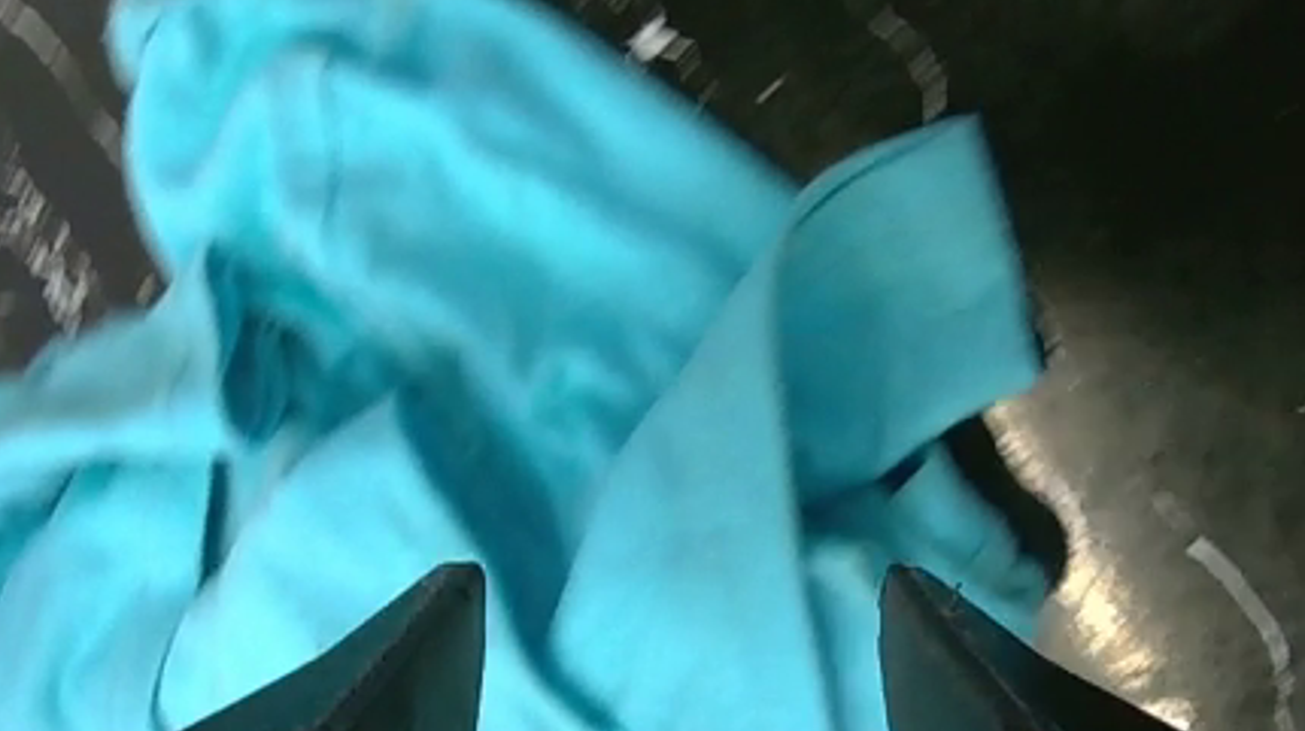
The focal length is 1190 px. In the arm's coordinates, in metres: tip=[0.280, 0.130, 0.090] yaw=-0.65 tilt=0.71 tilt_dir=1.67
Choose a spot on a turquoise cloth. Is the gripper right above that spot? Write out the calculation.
Turquoise cloth: pixel (493, 310)
Spot straight below the gripper: (873, 439)
Offset right in the image ≈ -0.072 m
Offset up in the image ≈ 0.016 m
Image right, in the arm's axes = (cos(yaw), sin(yaw)) = (cos(-0.65), sin(-0.65)) = (0.796, -0.605)
Image up, in the arm's axes = (-sin(yaw), cos(yaw)) = (0.605, 0.796)
Move = offset right × image right + offset up × image up = -0.072 × (0.796, -0.605) + 0.016 × (0.605, 0.796) = (-0.048, 0.056) m
Goal = tip + move = (0.280, 0.130) + (-0.048, 0.056) = (0.232, 0.186) m
Length of the move = √((-0.048)² + 0.056²) = 0.074 m
Lined up (within 0.02 m)? 0.074 ≥ 0.02, so no
